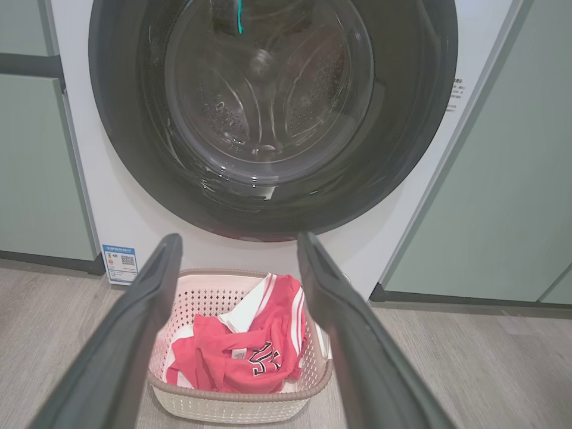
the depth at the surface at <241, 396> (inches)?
15.4 in
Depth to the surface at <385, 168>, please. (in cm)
48.8 cm
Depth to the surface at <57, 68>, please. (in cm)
41.1 cm
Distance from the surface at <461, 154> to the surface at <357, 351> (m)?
0.575 m
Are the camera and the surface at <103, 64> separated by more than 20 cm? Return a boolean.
true
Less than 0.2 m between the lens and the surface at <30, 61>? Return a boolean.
false
